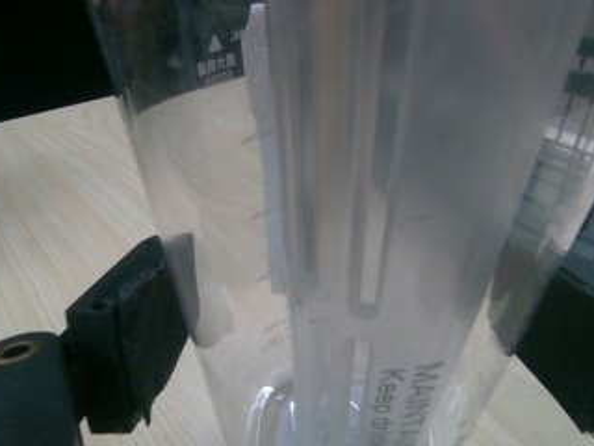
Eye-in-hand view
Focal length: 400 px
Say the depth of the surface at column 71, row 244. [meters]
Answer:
0.243
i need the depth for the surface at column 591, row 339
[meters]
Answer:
0.068
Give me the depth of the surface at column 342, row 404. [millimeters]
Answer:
71
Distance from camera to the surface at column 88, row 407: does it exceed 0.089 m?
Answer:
No
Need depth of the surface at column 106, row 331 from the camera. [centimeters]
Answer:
6.4
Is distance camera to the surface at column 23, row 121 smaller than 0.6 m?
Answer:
Yes
